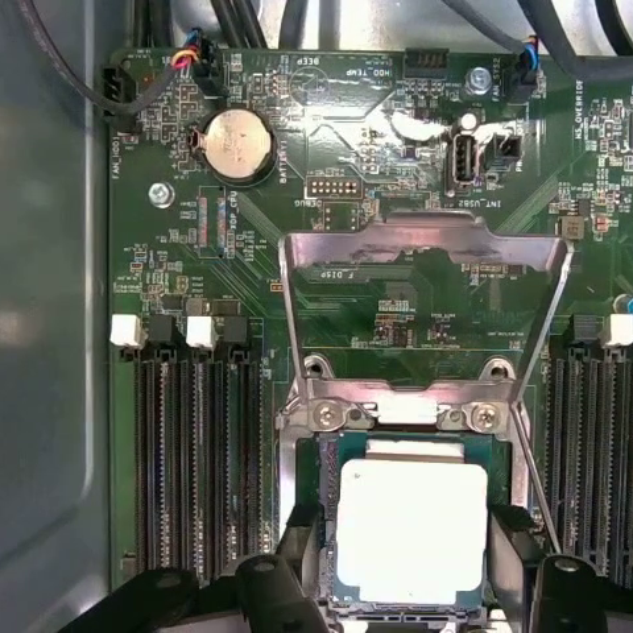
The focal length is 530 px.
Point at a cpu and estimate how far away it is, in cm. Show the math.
Location: (412, 526)
Edge pixels: (408, 603), (414, 462)
Span in the image = √((414 − 408)² + (603 − 462)²) = 141 px
True span ≈ 4.1 cm
Depth = focal length × true span / span in the image = 530 × 4.1 / 141 = 15.4 cm
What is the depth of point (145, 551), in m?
0.161
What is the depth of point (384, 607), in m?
0.150
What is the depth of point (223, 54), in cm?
15.7
